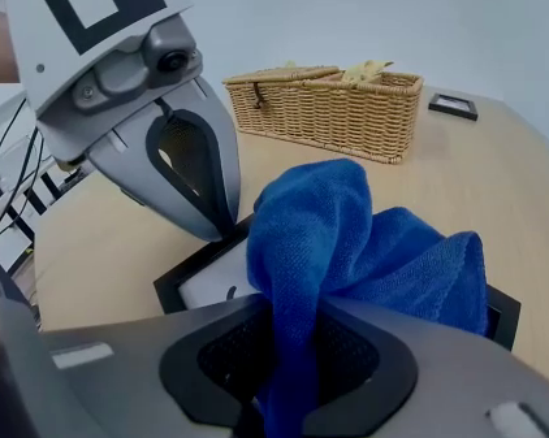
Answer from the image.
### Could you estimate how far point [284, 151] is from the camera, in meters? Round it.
0.27

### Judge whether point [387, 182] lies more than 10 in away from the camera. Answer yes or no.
No

